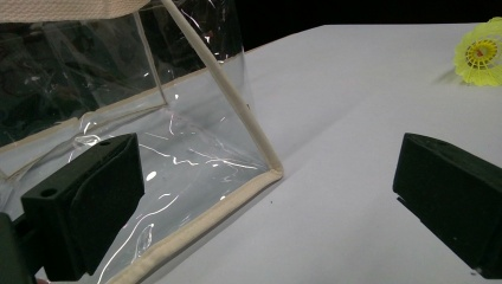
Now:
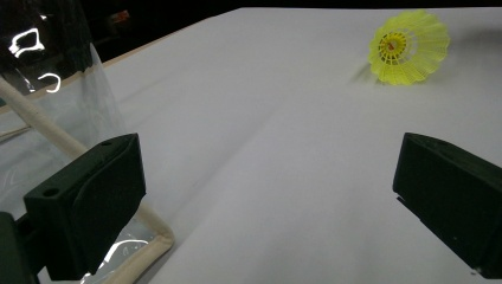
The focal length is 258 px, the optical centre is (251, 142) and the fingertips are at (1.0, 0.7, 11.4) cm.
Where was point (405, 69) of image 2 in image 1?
[493, 72]
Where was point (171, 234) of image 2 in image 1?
[282, 169]
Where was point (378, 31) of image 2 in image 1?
[465, 37]
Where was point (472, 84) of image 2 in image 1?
out of view
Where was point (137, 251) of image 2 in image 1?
[259, 175]
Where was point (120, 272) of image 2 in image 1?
[248, 185]
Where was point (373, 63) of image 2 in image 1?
[459, 65]
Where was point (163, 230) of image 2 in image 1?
[277, 164]
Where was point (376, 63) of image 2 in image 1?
[462, 66]
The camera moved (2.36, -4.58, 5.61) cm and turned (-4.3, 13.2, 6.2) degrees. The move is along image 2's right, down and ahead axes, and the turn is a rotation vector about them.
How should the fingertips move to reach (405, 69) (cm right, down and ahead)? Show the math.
Same point in image 1: (493, 72)
Lens distortion: small
With the camera's turn undone = (493, 72) rotated by (4.3, -13.2, -6.2) degrees = (396, 44)
Shift in y = 44 - 69 = -25 px
Pixels from centre = 44 - 142 = -98 px
Depth = (focal length · move down - pixels from centre · move ahead) / shift = (258 · (-4.58) - (-98) · 5.61) / (-25) = (-1181.64 - (-549.78)) / (-25) = -631.86 / (-25) = 25.3 cm
Right of the camera ≈ 15.3 cm
Down from the camera ≈ -7.2 cm
From the fingertips = (right, down, depth) - fingertips = (15.3, -7.2, 25.3) - (1.0, 0.7, 11.4) = (14.3, -7.9, 13.9) cm
Would closing now pinch that exact spot? no
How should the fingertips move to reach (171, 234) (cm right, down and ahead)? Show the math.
Same point in image 1: (282, 169)
Lens distortion: small
With the camera's turn undone = (282, 169) rotated by (4.3, -13.2, -6.2) degrees = (224, 149)
Shift in y = 149 - 234 = -85 px
Pixels from centre = 149 - 142 = 7 px
Depth = (focal length · move down - pixels from centre · move ahead) / shift = (258 · (-4.58) - 7 · 5.61) / (-85) = (-1181.64 - 39.27) / (-85) = -1220.91 / (-85) = 14.4 cm
Right of the camera = (x - centre x) · depth / focal length = (171 - 251) · 14.4 / 258 = -4.5 cm
Down from the camera = (y - centre y) · depth / focal length = (234 - 142) · 14.4 / 258 = 5.1 cm
From the fingertips = (right, down, depth) - fingertips = (-4.5, 5.1, 14.4) - (1.0, 0.7, 11.4) = (-5.5, 4.4, 3.0) cm
Would closing now pinch that exact spot? no
